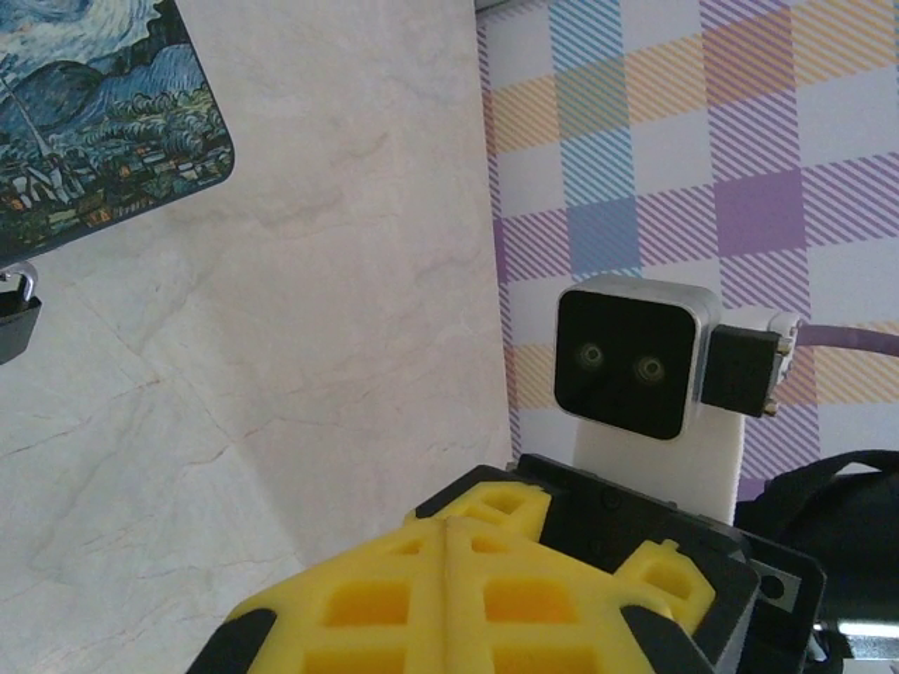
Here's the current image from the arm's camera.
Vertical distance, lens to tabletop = 24 cm.
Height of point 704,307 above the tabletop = 24 cm.
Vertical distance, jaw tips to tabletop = 20 cm.
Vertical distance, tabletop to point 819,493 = 27 cm.
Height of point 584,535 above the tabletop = 20 cm.
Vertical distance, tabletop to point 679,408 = 23 cm.
